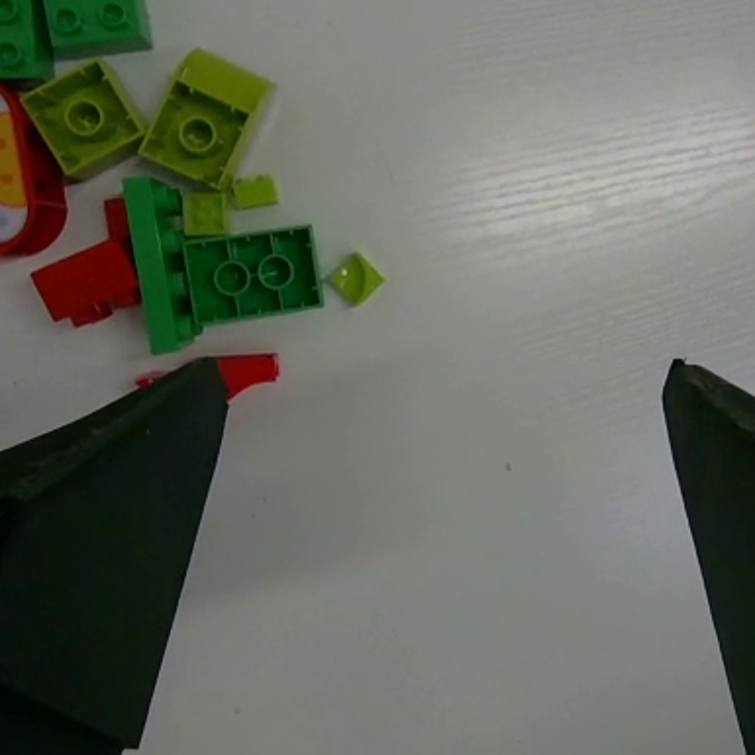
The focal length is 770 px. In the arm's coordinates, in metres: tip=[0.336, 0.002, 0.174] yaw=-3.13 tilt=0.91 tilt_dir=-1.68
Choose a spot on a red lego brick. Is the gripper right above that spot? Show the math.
Red lego brick: at (91, 283)
Where the gripper would land: (401, 342)
Error right in the picture ≈ -0.110 m
Error up in the picture ≈ 0.024 m
Picture right, in the arm's axes = (cos(yaw), sin(yaw)) = (cos(-3.13), sin(-3.13)) = (-1.000, -0.012)
Picture up, in the arm's axes = (-sin(yaw), cos(yaw)) = (0.012, -1.000)
Move = error right · picture right + error up · picture up = -0.110 · (-1.000, -0.012) + 0.024 · (0.012, -1.000) = (0.110, -0.023) m
Target = tip + move = (0.336, 0.002) + (0.110, -0.023) = (0.446, -0.021) m
Length of the move = √(0.110² + (-0.023)²) = 0.112 m
Lined up (within 0.02 m)? 0.112 ≥ 0.02, so no
